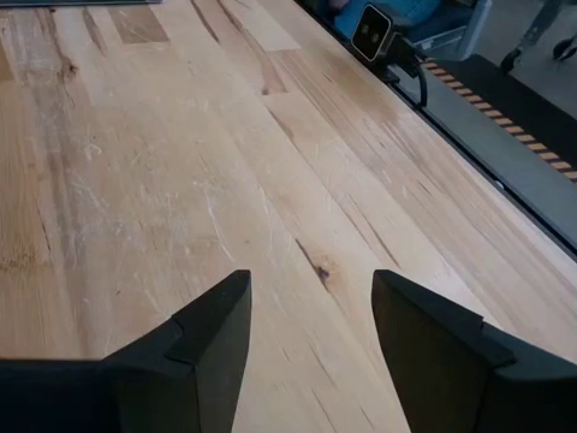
Prompt: Judging from the image, how far is the spot at <386, 303> from the spot at <420, 229>?
A) 21.9 inches
B) 13.4 inches
C) 8.2 inches
Response: C

Prompt: Tell me which of the spot at <420, 229> and the spot at <320, 36> is more distant from the lens.
A) the spot at <320, 36>
B) the spot at <420, 229>
Response: A

Prompt: the spot at <255, 274> or the spot at <441, 187> nearer to camera
A) the spot at <255, 274>
B) the spot at <441, 187>
Response: A

Prompt: Would you say the spot at <386, 303> lies more than 1.5 inches from where the camera is?
A) Yes
B) No
Response: A

